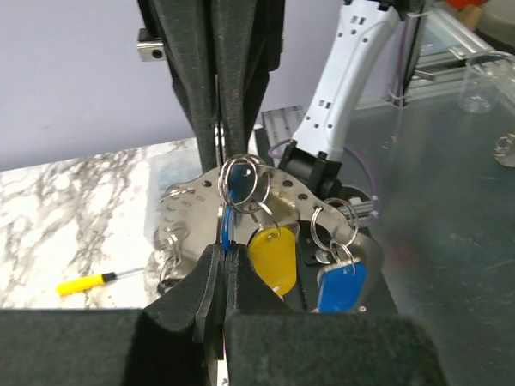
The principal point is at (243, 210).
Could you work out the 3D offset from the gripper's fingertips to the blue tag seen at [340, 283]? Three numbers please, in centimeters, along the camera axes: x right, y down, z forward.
[5.3, 1.6, 1.1]
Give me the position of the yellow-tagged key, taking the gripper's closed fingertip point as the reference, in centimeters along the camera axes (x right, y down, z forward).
[1.9, -0.2, -0.5]
